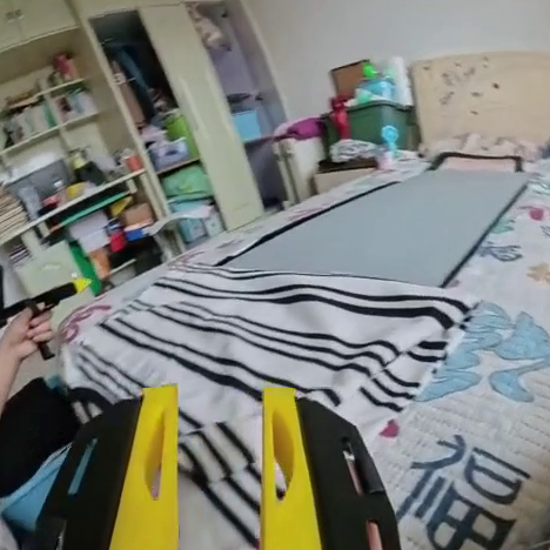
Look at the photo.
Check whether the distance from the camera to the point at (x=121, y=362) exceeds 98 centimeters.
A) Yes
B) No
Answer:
B) No
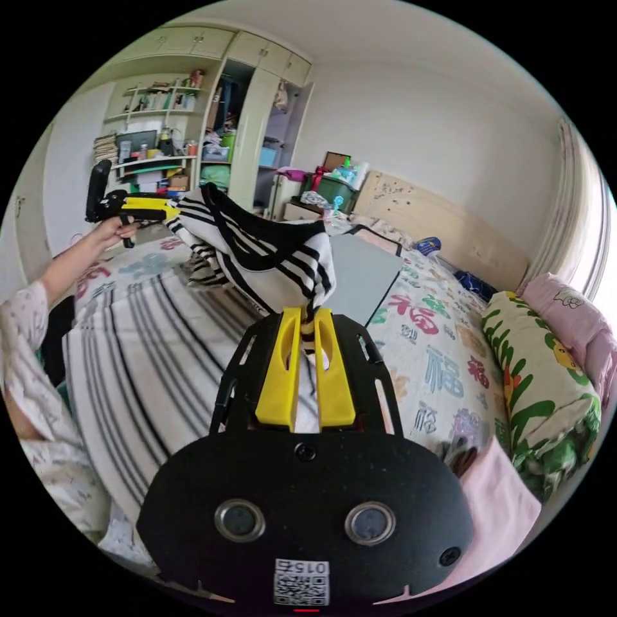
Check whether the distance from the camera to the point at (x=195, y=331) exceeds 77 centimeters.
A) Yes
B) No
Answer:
B) No
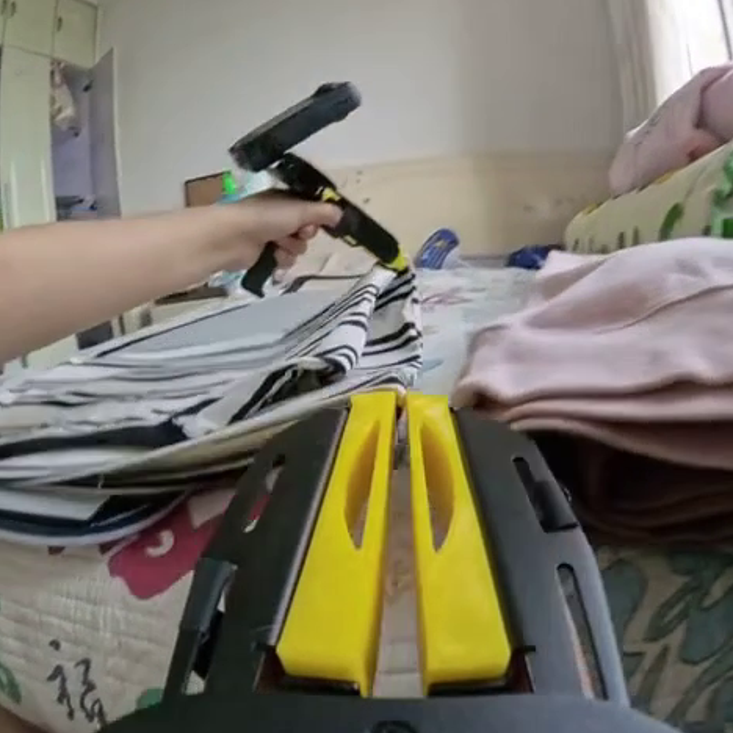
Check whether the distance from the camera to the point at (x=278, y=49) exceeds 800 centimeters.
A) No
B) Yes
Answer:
A) No
